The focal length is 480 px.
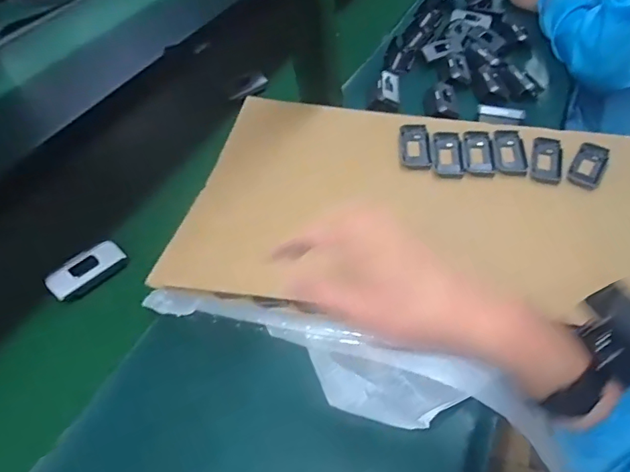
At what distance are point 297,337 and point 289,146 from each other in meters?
0.246

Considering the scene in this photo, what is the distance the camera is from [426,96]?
0.708 meters

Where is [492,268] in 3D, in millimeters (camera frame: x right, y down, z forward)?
(200, 36, 514)

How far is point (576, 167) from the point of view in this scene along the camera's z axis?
0.536 meters

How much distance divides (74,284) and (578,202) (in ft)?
1.827

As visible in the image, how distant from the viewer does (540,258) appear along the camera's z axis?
491mm

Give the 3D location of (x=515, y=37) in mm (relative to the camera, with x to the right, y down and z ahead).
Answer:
(356, -354, 807)

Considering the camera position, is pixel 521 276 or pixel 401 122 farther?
pixel 401 122

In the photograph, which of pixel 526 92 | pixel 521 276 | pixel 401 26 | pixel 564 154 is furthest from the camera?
pixel 401 26

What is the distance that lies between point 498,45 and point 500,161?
1.129 ft

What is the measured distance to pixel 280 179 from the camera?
0.591m

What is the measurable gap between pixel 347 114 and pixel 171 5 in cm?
48.4

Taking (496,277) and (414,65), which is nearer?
(496,277)

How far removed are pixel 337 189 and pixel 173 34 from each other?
0.534m

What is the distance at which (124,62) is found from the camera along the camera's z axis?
3.012 feet

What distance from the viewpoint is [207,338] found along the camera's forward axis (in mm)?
509

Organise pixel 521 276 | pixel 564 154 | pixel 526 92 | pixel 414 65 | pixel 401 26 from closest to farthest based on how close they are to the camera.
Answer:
pixel 521 276 < pixel 564 154 < pixel 526 92 < pixel 414 65 < pixel 401 26

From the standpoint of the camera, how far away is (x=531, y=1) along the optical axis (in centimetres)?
85.2

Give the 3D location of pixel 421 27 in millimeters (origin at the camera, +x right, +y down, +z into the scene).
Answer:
(197, -380, 861)

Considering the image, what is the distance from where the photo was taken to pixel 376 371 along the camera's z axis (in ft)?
1.491

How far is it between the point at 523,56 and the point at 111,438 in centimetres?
80.9

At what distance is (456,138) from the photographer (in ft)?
1.908

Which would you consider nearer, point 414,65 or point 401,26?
point 414,65
